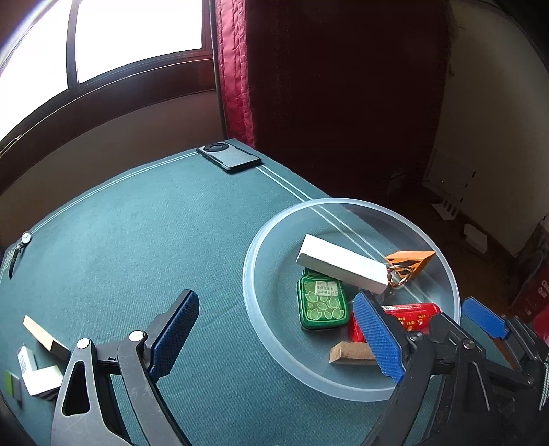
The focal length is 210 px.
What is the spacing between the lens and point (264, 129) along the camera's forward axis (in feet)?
1.43

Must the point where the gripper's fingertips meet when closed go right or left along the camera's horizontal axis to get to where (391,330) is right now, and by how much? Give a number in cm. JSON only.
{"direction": "right", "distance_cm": 4.9}

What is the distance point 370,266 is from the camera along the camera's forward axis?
0.19 metres

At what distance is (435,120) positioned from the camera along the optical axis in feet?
3.59

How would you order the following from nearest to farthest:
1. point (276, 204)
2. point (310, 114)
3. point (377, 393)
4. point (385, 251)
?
point (377, 393)
point (385, 251)
point (276, 204)
point (310, 114)

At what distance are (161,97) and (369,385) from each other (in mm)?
732

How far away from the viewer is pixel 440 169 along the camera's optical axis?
4.545ft

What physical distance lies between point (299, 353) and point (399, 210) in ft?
5.04

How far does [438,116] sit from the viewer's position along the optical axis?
110.7 cm

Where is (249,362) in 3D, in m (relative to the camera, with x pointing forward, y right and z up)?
(0.146, -0.020, -0.104)

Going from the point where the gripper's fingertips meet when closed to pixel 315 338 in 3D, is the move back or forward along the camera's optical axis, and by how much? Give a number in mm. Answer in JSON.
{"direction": "forward", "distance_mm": 32}

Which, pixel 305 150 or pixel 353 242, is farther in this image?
pixel 305 150

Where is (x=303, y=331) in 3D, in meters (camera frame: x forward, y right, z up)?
(0.167, 0.025, -0.085)

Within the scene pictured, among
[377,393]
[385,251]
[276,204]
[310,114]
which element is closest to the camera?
[377,393]

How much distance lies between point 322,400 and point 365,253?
170mm

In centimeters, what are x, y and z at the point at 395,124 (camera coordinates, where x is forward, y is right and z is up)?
(74.6, 54.1, 48.6)

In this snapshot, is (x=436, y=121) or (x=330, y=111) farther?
(x=436, y=121)

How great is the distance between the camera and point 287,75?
1.236 feet

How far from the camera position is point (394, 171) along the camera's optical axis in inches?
38.14

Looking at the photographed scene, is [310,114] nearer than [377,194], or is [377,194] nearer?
[310,114]

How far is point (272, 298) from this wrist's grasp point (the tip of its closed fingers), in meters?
0.07

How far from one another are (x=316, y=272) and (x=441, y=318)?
11.8 centimetres

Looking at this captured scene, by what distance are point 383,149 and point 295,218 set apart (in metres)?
0.79

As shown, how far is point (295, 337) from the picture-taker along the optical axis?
0.16m

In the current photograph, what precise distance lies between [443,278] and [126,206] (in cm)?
46.3

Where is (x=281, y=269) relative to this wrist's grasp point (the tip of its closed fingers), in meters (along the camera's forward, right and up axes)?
(0.084, 0.007, -0.003)

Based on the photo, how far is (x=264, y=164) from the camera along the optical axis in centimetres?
39.1
